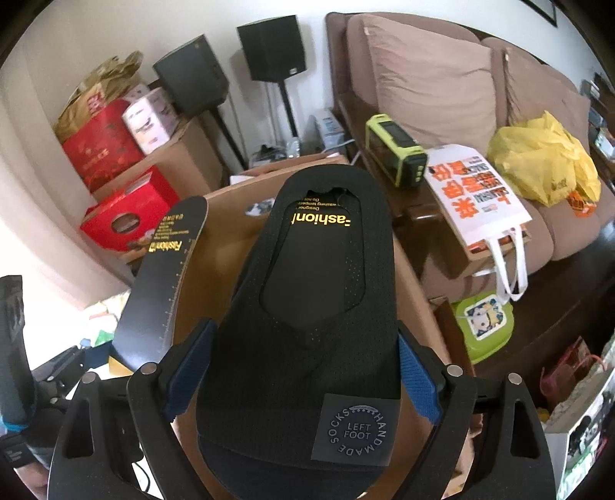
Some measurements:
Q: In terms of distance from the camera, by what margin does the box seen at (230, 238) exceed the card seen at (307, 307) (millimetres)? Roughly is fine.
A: Approximately 259mm
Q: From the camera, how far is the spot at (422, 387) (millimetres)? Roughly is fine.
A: Approximately 68mm
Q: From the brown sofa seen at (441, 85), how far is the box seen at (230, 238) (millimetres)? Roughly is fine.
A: Approximately 740mm
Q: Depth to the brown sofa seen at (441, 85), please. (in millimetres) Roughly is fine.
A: Approximately 485mm
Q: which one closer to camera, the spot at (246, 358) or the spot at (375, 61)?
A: The spot at (246, 358)
